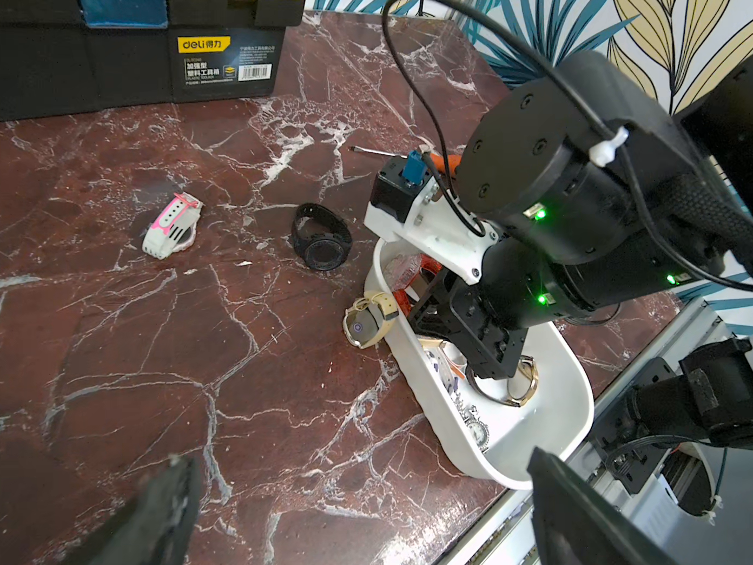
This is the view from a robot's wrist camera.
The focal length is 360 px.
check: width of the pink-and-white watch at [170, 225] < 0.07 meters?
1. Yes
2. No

1

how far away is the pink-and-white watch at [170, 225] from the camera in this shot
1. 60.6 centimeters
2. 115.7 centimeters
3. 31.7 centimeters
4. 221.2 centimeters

3

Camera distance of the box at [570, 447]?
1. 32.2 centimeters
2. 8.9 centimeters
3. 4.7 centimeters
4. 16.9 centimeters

1

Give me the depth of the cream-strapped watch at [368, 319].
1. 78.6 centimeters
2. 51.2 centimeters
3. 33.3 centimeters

3

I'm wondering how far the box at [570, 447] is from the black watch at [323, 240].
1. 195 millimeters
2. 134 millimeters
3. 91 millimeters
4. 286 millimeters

4

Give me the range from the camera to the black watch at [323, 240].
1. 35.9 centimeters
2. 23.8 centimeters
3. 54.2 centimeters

1

